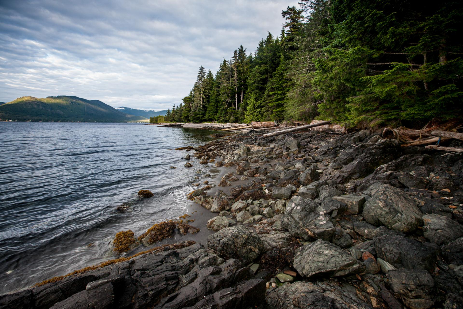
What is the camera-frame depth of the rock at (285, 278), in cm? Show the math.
Edge pixels: (276, 277), (293, 277)
True span parallel to the image plane ≈ 34.1 cm
Apparent span = 293 - 276 = 17 px
Focal length ≈ 170 px
Depth = focal length · true span / apparent span = 170 · 34.1 / 17 = 341.0 cm
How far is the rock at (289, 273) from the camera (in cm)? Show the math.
Edge pixels: (283, 271), (296, 275)
True span parallel to the image plane ≈ 28.1 cm
Apparent span = √((296 - 283)² + (275 - 271)²) = 14 px
Depth = focal length · true span / apparent span = 170 · 28.1 / 14 = 341.2 cm
